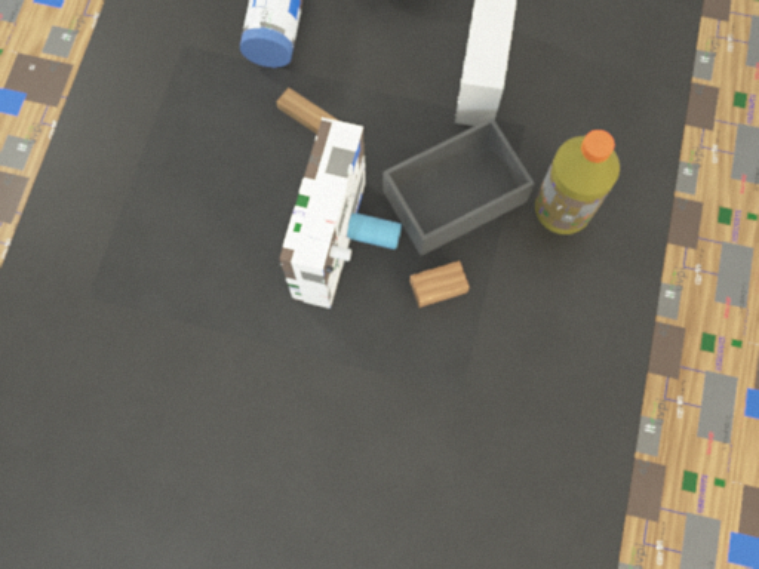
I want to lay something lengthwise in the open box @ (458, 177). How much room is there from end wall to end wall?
136 mm
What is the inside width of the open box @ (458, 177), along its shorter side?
86 mm
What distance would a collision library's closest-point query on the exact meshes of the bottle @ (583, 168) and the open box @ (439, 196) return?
10 mm
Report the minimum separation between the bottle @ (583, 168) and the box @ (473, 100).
97 mm
